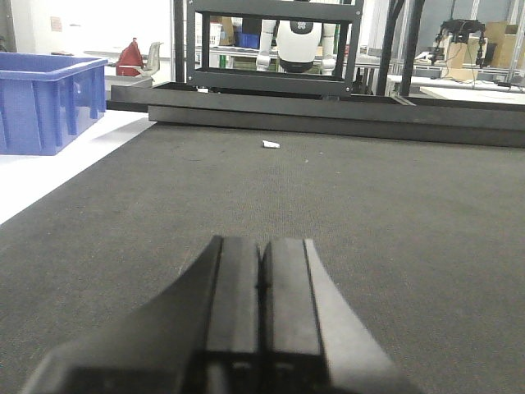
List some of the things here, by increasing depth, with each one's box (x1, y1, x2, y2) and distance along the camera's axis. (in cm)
blue plastic bin: [0, 53, 107, 155], 73.4 cm
white humanoid robot: [256, 20, 336, 76], 245.1 cm

